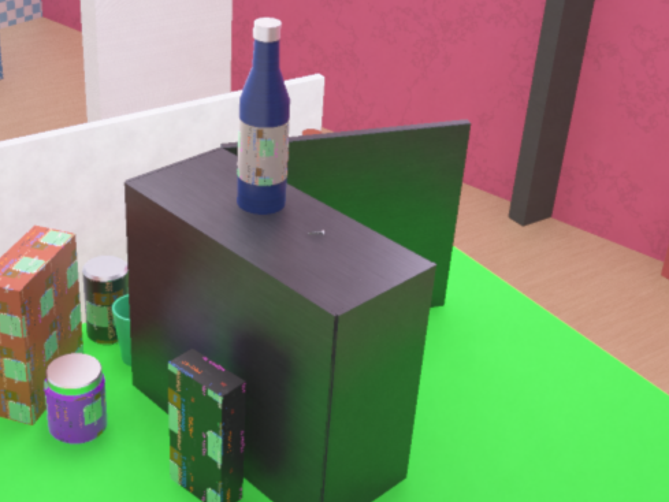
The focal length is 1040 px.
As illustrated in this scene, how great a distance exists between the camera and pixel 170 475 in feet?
4.322

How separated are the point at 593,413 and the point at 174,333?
0.603 m

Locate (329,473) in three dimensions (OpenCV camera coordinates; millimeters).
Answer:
(-7, 257, 1207)

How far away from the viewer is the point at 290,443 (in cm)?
122.6

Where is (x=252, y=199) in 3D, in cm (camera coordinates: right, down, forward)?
(-9.9, -6.2, 124.4)

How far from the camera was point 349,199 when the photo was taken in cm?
151.8

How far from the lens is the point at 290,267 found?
3.800 feet

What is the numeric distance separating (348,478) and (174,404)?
22.5 cm

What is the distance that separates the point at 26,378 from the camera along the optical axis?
134.2 centimetres

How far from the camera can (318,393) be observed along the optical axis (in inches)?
45.37

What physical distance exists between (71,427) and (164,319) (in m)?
0.184

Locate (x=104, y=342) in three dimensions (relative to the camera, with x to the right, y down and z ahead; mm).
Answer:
(-342, 136, 1536)

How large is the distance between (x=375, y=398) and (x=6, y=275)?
1.604 ft

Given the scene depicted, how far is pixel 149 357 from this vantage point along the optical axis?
55.37 inches

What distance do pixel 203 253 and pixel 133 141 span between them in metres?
0.715

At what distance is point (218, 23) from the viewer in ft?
9.274

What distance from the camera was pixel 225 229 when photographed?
1219 mm

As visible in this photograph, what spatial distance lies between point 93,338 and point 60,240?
21.8 centimetres
